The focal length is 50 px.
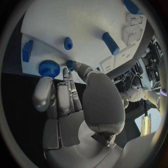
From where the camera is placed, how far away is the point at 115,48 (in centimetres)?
5.6

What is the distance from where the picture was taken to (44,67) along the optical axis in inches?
3.43

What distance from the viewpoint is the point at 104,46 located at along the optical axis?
9.6 centimetres

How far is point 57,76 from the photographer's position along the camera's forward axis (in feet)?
0.531

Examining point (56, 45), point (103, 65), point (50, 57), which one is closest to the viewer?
point (56, 45)

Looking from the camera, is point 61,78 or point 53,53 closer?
point 53,53

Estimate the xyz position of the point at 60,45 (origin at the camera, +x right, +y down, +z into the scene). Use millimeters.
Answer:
(-38, -52, 64)

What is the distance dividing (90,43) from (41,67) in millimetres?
117

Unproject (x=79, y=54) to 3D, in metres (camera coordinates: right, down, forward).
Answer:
(-0.008, -0.054, 0.101)

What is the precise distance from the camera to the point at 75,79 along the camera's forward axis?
23.3 centimetres

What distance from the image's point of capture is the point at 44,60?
8.2 centimetres

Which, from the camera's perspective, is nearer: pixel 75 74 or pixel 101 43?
pixel 101 43

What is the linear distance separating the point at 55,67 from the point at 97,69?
0.547ft

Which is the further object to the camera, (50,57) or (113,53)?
(50,57)

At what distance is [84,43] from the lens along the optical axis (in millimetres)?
79

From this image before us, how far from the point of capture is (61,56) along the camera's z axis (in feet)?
0.319

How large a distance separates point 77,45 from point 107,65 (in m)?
0.161

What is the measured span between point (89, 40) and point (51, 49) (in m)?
0.075

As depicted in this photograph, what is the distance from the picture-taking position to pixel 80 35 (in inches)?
2.46

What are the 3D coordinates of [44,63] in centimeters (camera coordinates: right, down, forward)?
(-8.6, -3.7, 8.3)

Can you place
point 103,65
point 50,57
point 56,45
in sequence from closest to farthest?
point 56,45 < point 50,57 < point 103,65

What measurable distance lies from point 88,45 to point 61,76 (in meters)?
0.136
